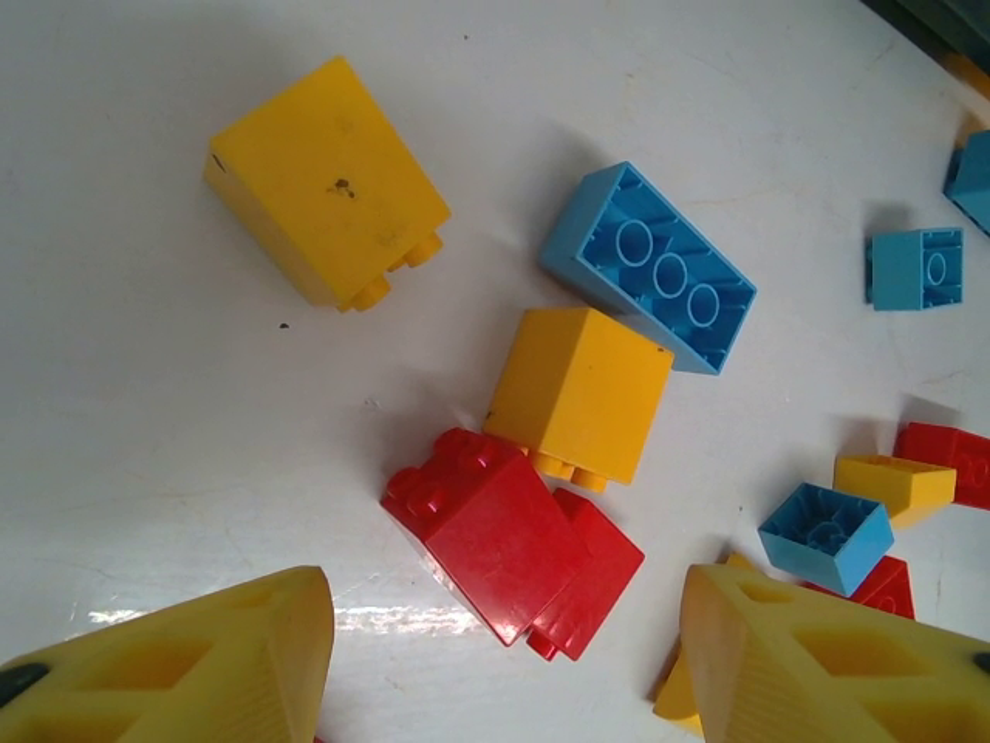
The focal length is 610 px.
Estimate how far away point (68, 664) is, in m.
0.06
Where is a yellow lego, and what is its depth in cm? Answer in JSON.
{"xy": [314, 169], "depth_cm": 11.8}
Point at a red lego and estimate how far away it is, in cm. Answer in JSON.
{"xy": [475, 503], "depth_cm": 14.1}
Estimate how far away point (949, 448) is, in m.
0.26
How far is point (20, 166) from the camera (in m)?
0.12
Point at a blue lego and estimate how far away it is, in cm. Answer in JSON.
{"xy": [621, 243], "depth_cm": 17.6}
